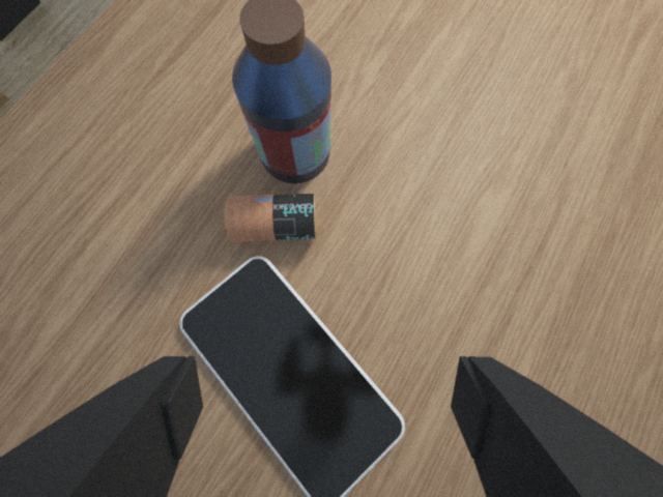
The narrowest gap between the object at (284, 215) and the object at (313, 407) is 1 cm.
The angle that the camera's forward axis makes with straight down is 14 degrees.
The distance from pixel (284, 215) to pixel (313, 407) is 13 cm.
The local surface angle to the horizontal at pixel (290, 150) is 90 degrees.
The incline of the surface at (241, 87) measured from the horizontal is 57 degrees.
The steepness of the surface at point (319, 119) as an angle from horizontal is 90 degrees.
